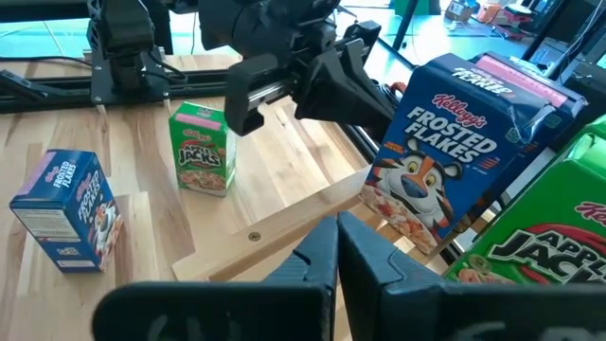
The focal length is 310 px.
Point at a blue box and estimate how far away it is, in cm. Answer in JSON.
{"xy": [468, 121], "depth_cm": 17.4}
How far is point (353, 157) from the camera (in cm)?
56.7
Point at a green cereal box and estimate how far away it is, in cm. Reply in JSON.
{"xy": [203, 137], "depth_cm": 37.6}
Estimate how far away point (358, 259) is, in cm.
7.3
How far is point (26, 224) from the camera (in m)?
0.269
